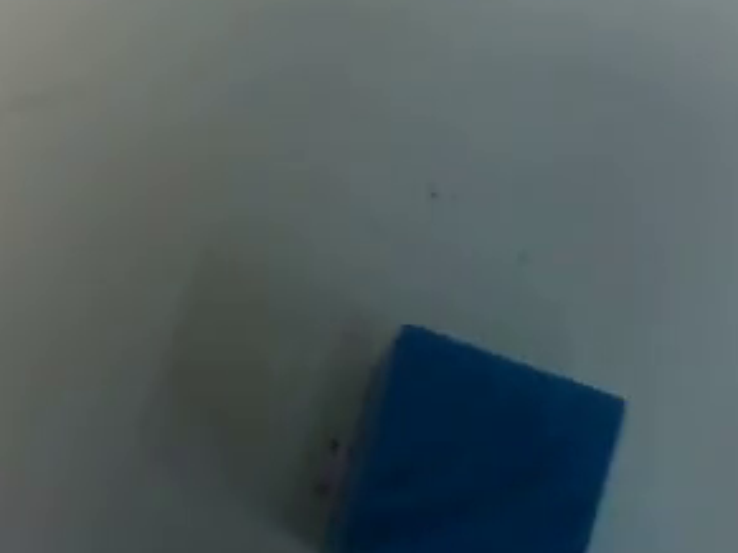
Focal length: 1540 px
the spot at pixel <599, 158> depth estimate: 36.5 centimetres
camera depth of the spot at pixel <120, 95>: 35.7 centimetres
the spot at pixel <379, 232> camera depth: 35.5 centimetres
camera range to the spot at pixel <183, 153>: 35.5 centimetres
